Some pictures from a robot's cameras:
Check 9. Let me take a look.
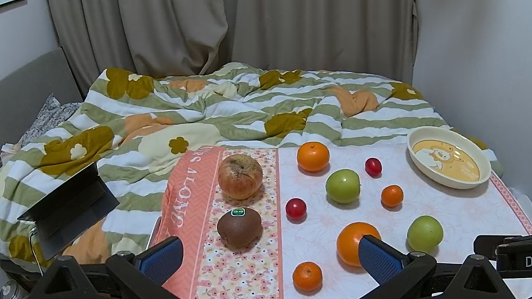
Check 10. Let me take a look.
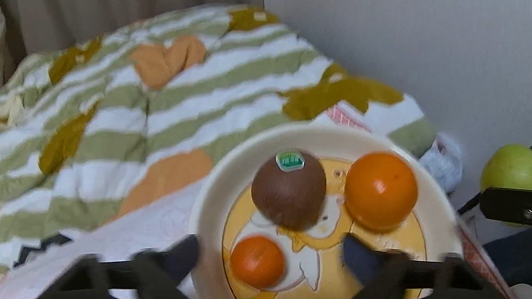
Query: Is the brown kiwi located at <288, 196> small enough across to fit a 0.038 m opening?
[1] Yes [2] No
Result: 2
